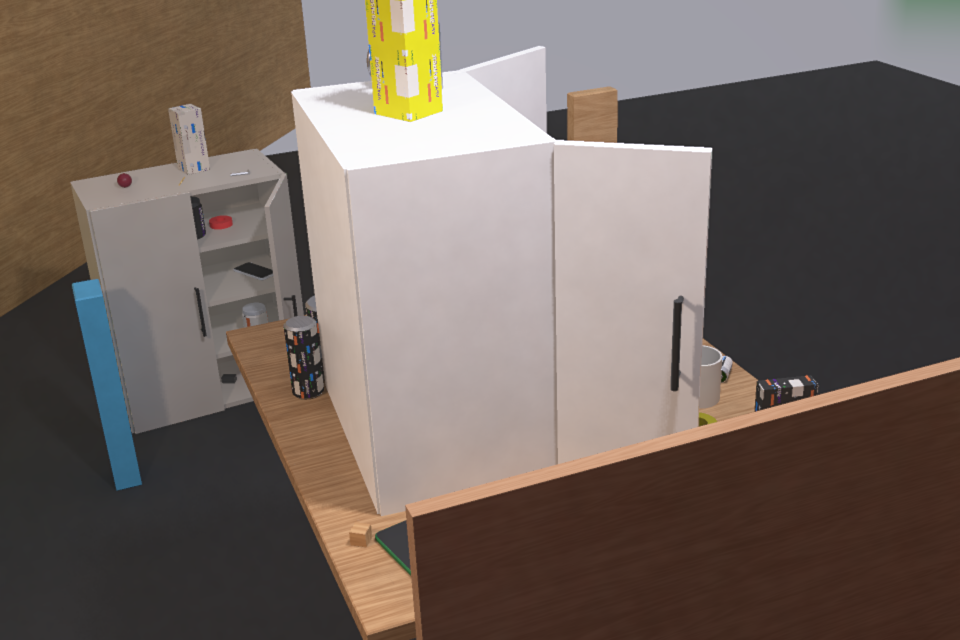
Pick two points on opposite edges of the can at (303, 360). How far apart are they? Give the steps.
True span ≈ 14.0 cm
Endpoints: (298, 316), (309, 398)
Apparent span = √((309 - 298)² + (398 - 316)²) = 83 px
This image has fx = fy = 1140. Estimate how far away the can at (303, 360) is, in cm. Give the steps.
Depth = focal length · true span / apparent span = 1140 · 14.0 / 83 = 192.3 cm
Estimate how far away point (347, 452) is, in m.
1.750
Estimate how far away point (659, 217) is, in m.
1.438
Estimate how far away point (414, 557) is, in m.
1.018
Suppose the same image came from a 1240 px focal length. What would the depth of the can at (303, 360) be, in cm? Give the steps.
Depth = focal length · true span / apparent span = 1240 · 14.0 / 83 = 209.2 cm
